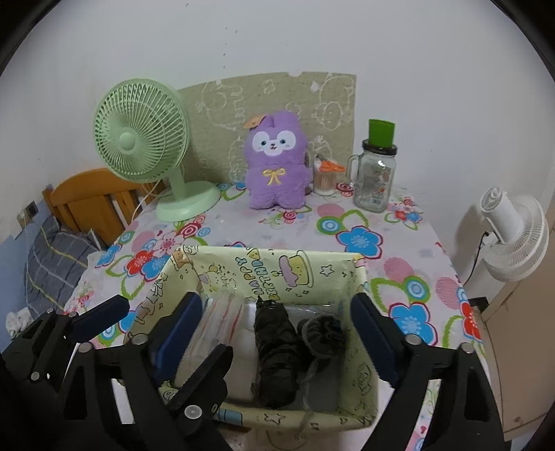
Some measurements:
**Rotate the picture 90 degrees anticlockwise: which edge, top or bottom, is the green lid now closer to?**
top

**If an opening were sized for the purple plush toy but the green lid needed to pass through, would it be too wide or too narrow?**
too wide

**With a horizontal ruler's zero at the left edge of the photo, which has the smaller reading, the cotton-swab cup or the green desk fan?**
the green desk fan

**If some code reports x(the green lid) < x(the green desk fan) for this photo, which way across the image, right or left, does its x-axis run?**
left

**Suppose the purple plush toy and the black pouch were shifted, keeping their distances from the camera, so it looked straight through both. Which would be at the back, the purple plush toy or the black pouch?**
the purple plush toy

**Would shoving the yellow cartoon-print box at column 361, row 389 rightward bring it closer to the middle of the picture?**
no

